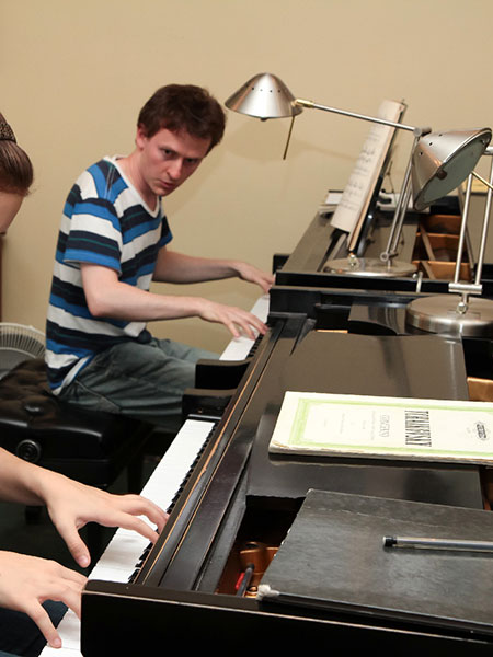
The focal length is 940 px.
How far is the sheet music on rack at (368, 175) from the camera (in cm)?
236.3
